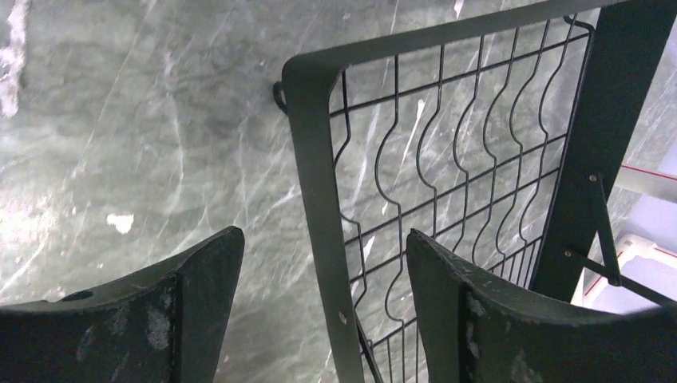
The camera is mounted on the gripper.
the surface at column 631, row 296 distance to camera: 65.2 centimeters
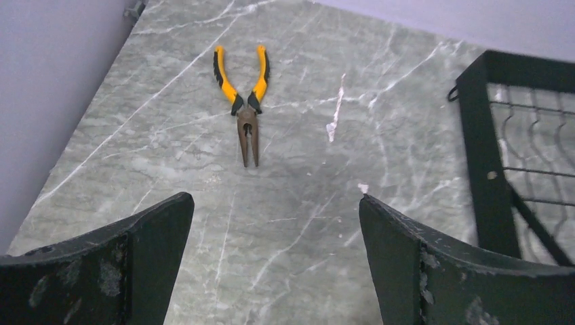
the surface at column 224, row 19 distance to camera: 39.9 centimeters
